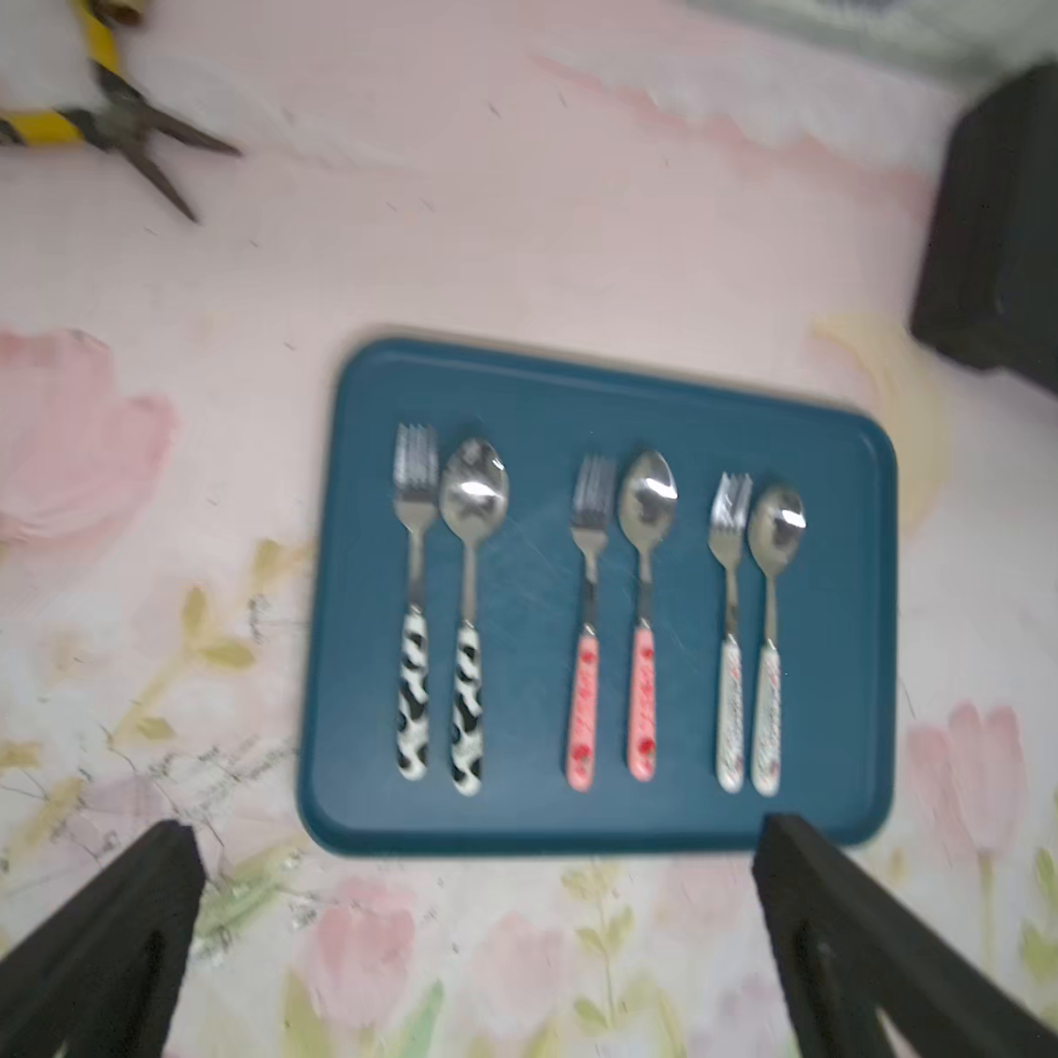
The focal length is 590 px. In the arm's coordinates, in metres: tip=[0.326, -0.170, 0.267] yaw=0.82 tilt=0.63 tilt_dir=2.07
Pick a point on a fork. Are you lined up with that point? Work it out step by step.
Fork: pixel (414, 443)
Going straight down, the gripper lands at: (384, 671)
Error right in the picture: about 0.016 m
Error up in the picture: about 0.121 m
Picture right, in the arm's axes = (cos(yaw), sin(yaw)) = (cos(0.82), sin(0.82)) = (0.682, 0.731)
Picture up, in the arm's axes = (-sin(yaw), cos(yaw)) = (-0.731, 0.682)
Move = error right * picture right + error up * picture up = 0.016 * (0.682, 0.731) + 0.121 * (-0.731, 0.682) = (-0.078, 0.094) m
New position = tip + move = (0.326, -0.170) + (-0.078, 0.094) = (0.248, -0.076) m
Distance to move = sqrt((-0.078)^2 + 0.094^2) = 0.122 m
Lined up (within 0.02 m)? 0.122 >= 0.02, so no
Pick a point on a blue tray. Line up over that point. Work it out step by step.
Blue tray: pixel (550, 413)
Going straight down, the gripper lands at: (384, 671)
Error right in the picture: about 0.098 m
Error up in the picture: about 0.143 m
Picture right, in the arm's axes = (cos(yaw), sin(yaw)) = (cos(0.82), sin(0.82)) = (0.682, 0.731)
Picture up, in the arm's axes = (-sin(yaw), cos(yaw)) = (-0.731, 0.682)
Move = error right * picture right + error up * picture up = 0.098 * (0.682, 0.731) + 0.143 * (-0.731, 0.682) = (-0.038, 0.169) m
New position = tip + move = (0.326, -0.170) + (-0.038, 0.169) = (0.288, -0.001) m
Distance to move = sqrt((-0.038)^2 + 0.169^2) = 0.173 m
Lined up to begin with (within 0.02 m)? 0.173 >= 0.02, so no
